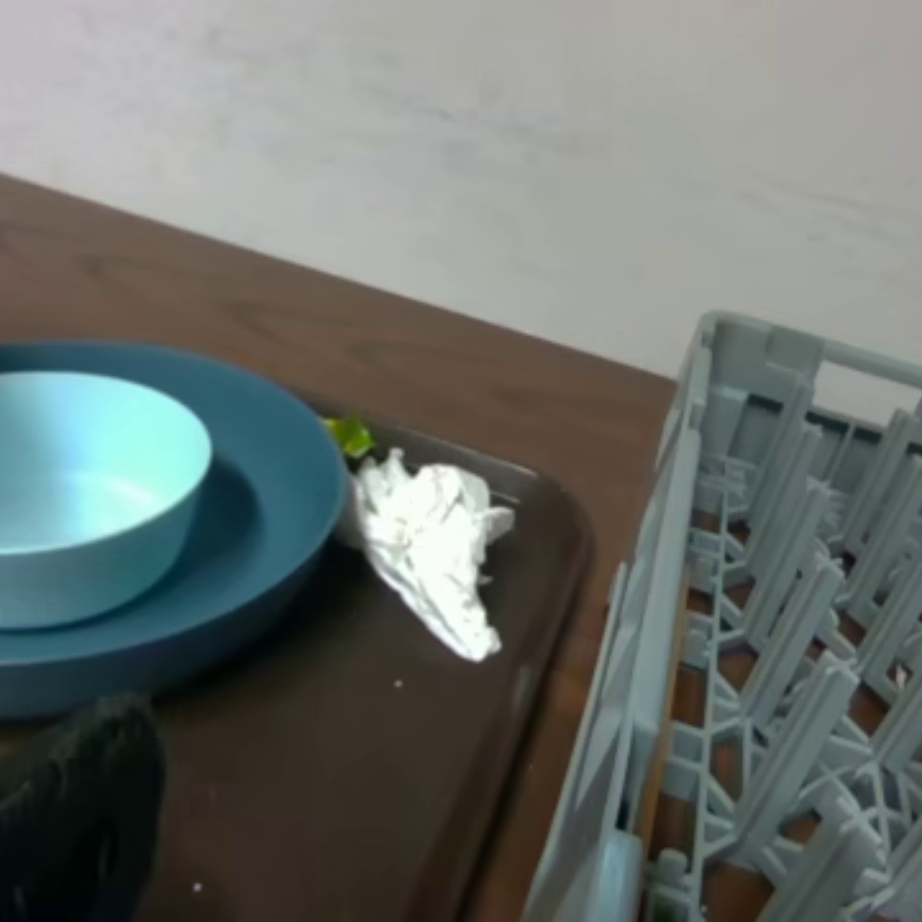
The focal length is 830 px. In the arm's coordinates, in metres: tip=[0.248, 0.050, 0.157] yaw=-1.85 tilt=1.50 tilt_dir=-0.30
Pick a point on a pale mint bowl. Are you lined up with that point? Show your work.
Pale mint bowl: at (16, 482)
Spot straight below the gripper: below the image
Gap right in the image ≈ -0.200 m
Gap up in the image ≈ 0.228 m
Image right, in the arm's axes = (cos(yaw), sin(yaw)) = (cos(-1.85), sin(-1.85)) = (-0.276, -0.961)
Image up, in the arm's axes = (-sin(yaw), cos(yaw)) = (0.961, -0.276)
Move = gap right × image right + gap up × image up = -0.200 × (-0.276, -0.961) + 0.228 × (0.961, -0.276) = (0.274, 0.129) m
New position = tip + move = (0.248, 0.050) + (0.274, 0.129) = (0.522, 0.179) m
Length of the move = √(0.274² + 0.129²) = 0.303 m
Lined up (within 0.02 m)? 0.303 ≥ 0.02, so no
